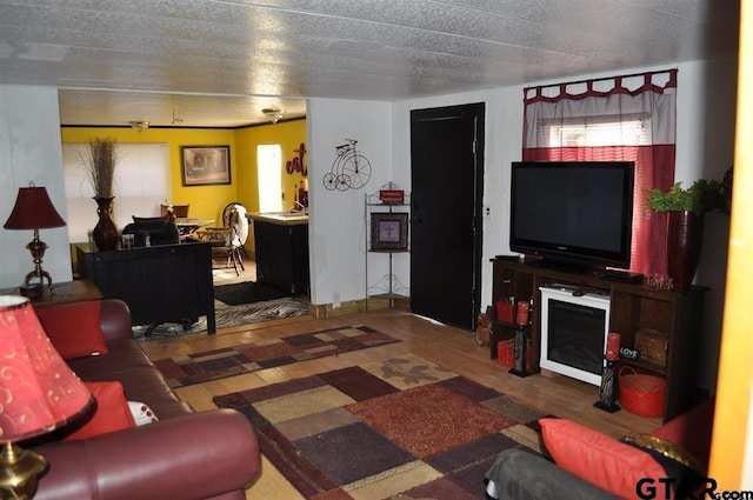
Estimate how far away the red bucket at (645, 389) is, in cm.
369.9
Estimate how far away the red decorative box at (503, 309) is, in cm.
463.3
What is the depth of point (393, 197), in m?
6.090
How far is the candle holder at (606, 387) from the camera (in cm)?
377.7
